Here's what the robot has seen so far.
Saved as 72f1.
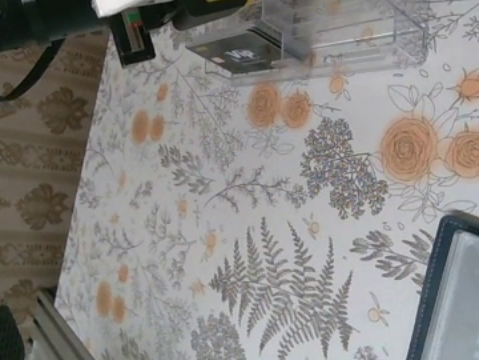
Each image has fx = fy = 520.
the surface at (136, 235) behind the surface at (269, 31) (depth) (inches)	8
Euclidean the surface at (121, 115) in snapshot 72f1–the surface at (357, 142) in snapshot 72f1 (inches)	15
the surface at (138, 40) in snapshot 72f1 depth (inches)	10
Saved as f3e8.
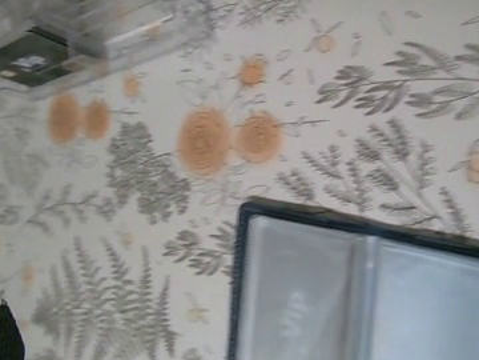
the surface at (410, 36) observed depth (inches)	9
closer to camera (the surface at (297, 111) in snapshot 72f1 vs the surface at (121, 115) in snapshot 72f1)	surface at (297, 111) in snapshot 72f1
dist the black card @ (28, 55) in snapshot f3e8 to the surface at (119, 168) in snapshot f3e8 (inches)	4
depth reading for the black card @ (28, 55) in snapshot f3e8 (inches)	14
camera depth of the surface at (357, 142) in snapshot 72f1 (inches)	14
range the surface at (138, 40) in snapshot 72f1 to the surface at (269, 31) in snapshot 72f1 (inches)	5
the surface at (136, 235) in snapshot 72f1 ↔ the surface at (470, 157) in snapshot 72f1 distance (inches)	15
